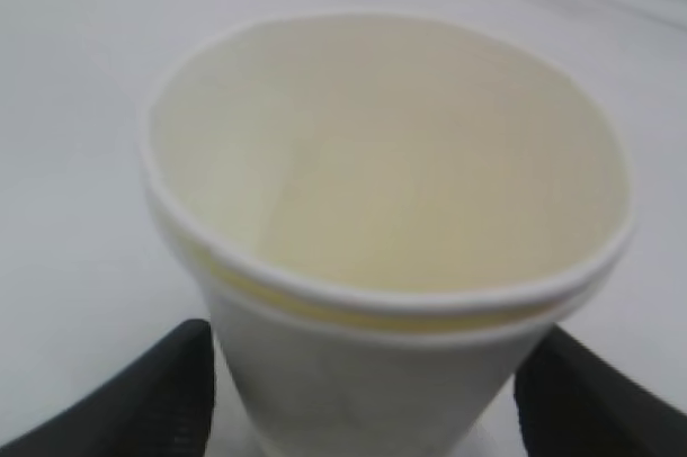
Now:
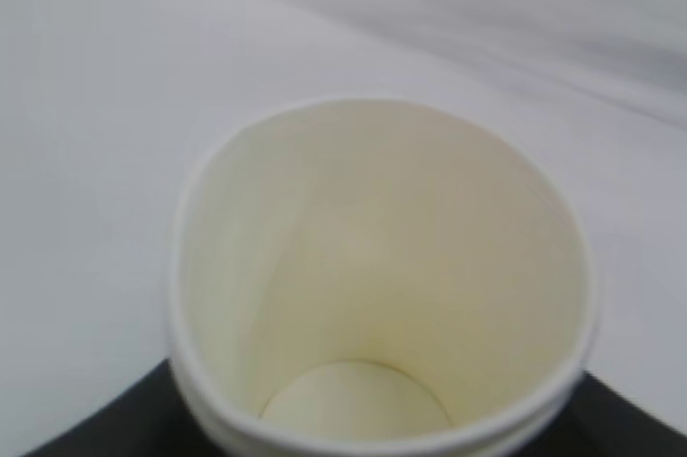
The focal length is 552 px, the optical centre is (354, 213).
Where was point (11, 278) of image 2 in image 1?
[51, 176]
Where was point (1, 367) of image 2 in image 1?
[42, 251]
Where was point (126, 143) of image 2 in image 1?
[159, 59]
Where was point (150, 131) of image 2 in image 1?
[182, 49]
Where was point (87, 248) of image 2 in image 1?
[122, 151]
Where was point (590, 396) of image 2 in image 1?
on the gripper
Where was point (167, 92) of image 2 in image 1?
[198, 14]
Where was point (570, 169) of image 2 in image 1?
[610, 87]
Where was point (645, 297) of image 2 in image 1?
[682, 207]
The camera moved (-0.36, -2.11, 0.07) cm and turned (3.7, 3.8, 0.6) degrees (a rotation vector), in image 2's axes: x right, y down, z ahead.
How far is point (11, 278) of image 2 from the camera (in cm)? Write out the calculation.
Same point in image 1: (51, 176)
Lens distortion: small
Without the rotation = (51, 176) rotated by (-3.7, -3.8, -0.6) degrees = (2, 214)
Shift in y = 214 − 278 = -64 px
Pixels from centre = 214 − 213 = 1 px
Depth = (focal length × move down − pixels from centre × move ahead) ÷ shift = (552 × (-2.11) − 1 × 0.07) ÷ (-64) = (-1164.72 − 0.07) ÷ (-64) = -1164.79 ÷ (-64) = 18.2 cm
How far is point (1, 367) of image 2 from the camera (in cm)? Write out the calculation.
Same point in image 1: (42, 251)
Lens distortion: small
Without the rotation = (42, 251) rotated by (-3.7, -3.8, -0.6) degrees = (-10, 293)
Shift in y = 293 − 367 = -74 px
Pixels from centre = 293 − 213 = 80 px
Depth = (focal length × move down − pixels from centre × move ahead) ÷ shift = (552 × (-2.11) − 80 × 0.07) ÷ (-74) = (-1164.72 − 5.6) ÷ (-74) = -1170.32 ÷ (-74) = 15.8 cm
